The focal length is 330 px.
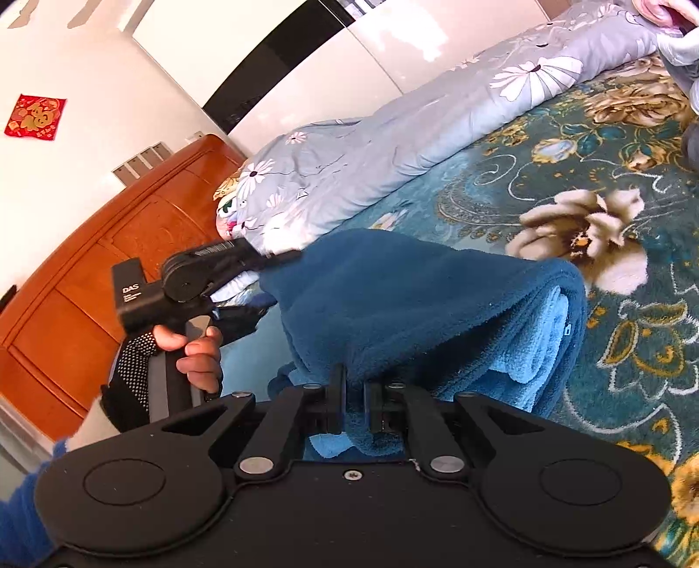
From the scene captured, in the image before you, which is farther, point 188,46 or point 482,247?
point 188,46

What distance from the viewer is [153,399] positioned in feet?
0.676

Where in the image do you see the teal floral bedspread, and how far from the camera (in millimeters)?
(567, 184), 294 millimeters

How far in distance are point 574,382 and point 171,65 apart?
2.583 m

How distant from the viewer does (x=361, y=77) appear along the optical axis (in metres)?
1.584

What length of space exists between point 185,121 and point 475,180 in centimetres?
201.2

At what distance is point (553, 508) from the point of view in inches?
1.52

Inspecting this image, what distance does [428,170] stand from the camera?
598mm

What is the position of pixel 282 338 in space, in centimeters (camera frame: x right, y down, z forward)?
(-12.2, 7.7, 53.0)

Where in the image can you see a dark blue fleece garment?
(415,306)

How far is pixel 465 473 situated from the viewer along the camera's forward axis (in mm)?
53

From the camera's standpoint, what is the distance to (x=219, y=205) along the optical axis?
1.376m

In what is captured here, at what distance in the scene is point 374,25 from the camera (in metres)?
1.356

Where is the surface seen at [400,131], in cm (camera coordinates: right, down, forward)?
(11.5, -41.2, 76.5)

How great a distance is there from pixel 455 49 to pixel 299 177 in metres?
1.193

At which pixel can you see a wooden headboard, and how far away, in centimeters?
[86, 271], 86.7 centimeters

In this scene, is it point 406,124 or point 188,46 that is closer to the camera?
point 406,124

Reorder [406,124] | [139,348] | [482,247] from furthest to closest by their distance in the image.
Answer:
[406,124] > [482,247] > [139,348]

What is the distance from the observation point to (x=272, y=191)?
117.1 centimetres

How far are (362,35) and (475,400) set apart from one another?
1.967m
